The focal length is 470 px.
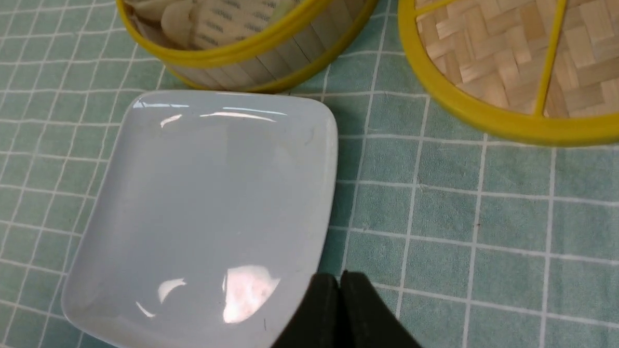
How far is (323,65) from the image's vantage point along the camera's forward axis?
16.98 inches

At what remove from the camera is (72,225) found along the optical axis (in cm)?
49.7

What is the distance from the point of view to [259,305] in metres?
0.379

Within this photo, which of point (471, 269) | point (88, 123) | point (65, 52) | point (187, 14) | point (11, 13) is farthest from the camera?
point (11, 13)

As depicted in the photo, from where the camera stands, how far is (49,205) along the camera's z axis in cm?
51.9

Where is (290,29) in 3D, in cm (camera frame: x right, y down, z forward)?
(-1.5, -11.6, 38.2)

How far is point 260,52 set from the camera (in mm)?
393

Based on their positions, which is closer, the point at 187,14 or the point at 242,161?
the point at 242,161

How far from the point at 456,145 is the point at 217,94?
223mm

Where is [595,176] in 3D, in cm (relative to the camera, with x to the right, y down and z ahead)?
(19.5, 0.2, 31.7)

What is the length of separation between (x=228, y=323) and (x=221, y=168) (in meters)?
0.139

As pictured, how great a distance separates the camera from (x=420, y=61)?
38.1 cm

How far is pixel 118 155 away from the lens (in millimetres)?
474

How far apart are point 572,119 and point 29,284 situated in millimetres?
521

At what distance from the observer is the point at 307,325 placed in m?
0.088

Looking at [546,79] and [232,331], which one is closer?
[546,79]

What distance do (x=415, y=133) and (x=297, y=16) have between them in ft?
0.433

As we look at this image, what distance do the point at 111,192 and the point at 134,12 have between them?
6.94 inches

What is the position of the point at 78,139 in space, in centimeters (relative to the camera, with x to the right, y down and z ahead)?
(-25.8, -3.8, 53.7)

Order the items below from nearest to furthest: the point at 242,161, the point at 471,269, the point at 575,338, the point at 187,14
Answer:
the point at 575,338 < the point at 471,269 < the point at 242,161 < the point at 187,14

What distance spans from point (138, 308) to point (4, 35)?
1.581ft

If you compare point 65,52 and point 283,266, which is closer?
point 283,266

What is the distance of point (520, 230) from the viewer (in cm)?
32.5
